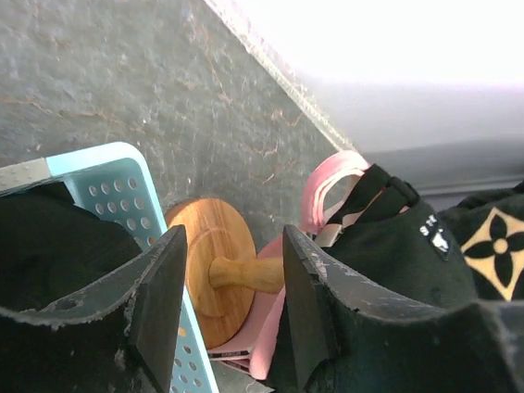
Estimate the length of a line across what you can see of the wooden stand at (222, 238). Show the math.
True size ≈ 13.8 cm
Edges: (210, 198), (247, 314)
Size in pixels = √((247 - 210)² + (314 - 198)²) = 122 px
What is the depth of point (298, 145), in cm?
60.0
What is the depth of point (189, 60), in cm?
41.1
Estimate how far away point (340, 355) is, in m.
0.067
